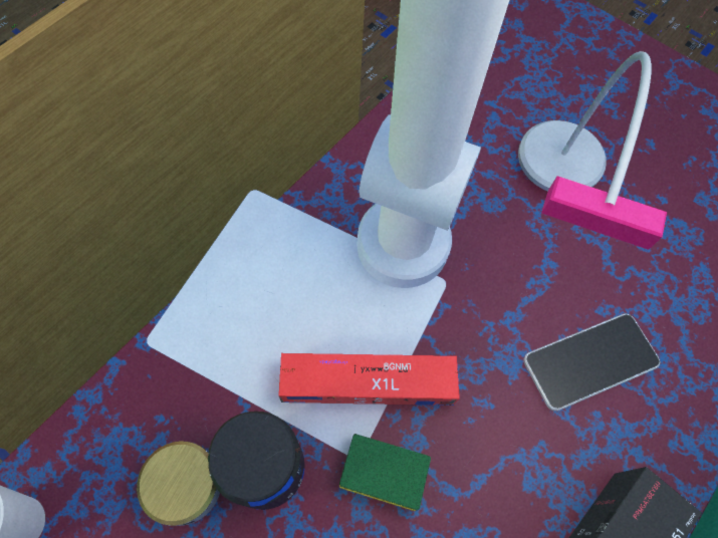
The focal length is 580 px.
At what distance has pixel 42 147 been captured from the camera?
85.7 cm

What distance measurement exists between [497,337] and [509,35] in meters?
0.507

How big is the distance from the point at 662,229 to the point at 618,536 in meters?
0.309

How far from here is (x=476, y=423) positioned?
2.223 ft

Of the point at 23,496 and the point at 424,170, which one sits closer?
the point at 424,170

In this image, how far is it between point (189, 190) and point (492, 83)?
671 mm

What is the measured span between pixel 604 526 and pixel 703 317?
32.5 centimetres

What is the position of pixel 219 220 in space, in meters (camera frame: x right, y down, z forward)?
(-0.343, -0.120, 1.419)

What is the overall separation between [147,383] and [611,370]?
55.6cm

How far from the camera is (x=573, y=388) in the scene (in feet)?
2.266

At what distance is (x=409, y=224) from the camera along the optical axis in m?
0.643

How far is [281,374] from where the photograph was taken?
65.5cm

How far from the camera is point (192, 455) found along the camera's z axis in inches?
24.30

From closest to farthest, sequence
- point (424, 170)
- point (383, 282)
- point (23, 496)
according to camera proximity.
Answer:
1. point (424, 170)
2. point (23, 496)
3. point (383, 282)

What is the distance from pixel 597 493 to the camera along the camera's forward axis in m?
0.650

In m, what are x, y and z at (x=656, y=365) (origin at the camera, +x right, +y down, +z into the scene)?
(0.359, 0.117, 0.706)

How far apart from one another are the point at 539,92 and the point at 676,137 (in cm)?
20.6

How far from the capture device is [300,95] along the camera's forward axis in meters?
1.367

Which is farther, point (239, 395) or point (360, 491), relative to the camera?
point (239, 395)

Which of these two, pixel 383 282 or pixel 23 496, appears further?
pixel 383 282

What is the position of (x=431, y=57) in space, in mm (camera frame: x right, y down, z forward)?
(49, -143, 396)

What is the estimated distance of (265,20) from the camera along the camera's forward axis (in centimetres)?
109.6

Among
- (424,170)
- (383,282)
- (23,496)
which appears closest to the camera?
(424,170)
